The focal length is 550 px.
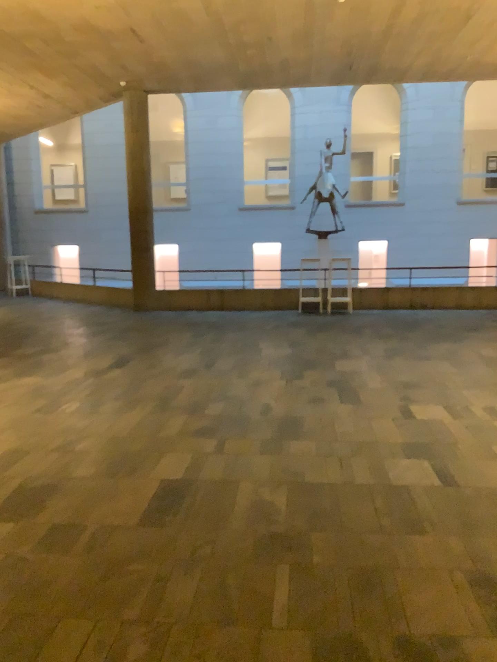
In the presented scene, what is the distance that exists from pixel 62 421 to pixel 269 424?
177 centimetres

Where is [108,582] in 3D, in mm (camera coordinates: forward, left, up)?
(2543, 636, -1184)

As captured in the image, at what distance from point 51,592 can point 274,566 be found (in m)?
1.02

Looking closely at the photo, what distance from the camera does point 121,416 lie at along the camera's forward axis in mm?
4863

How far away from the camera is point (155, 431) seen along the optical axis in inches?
176

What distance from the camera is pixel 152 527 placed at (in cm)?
301

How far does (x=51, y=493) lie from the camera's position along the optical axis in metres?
3.42

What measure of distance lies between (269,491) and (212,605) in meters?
1.10

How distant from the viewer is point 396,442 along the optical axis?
422 cm

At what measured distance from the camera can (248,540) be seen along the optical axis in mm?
2875

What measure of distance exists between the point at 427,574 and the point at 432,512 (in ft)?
2.03

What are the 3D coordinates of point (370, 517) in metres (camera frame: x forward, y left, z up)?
(3.10, -0.69, -1.08)

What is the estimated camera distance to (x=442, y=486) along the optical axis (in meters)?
3.47

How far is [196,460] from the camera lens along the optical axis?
390 cm

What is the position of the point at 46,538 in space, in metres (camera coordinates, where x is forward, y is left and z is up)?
(2.92, 1.06, -1.13)

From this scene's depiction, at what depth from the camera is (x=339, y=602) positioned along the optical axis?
238cm
